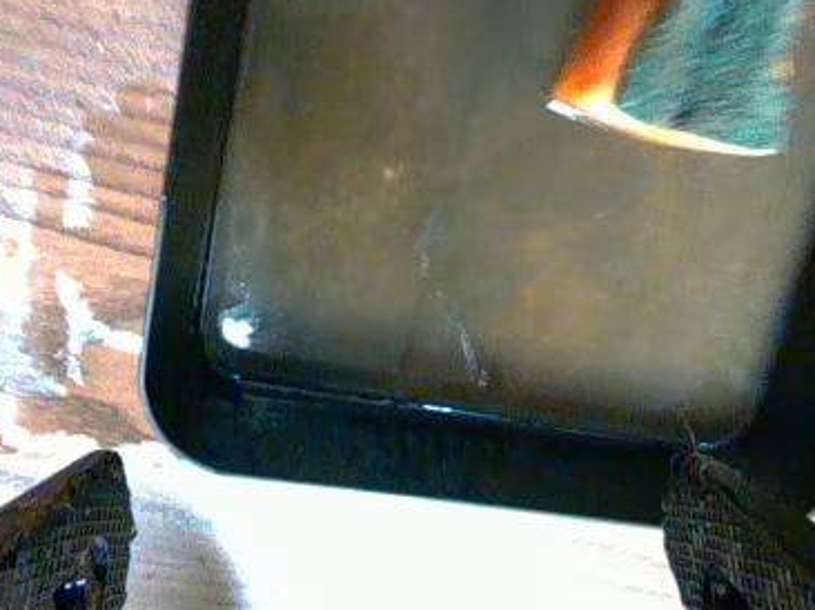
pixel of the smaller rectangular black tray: (417, 437)
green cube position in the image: Not visible
